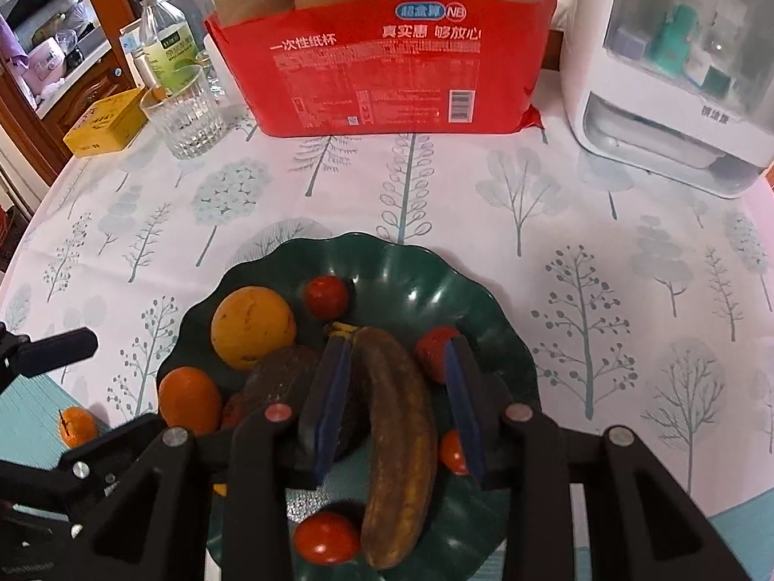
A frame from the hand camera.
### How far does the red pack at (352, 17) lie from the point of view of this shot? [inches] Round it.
Approx. 8 in.

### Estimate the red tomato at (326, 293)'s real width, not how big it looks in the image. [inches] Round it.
Approx. 1 in.

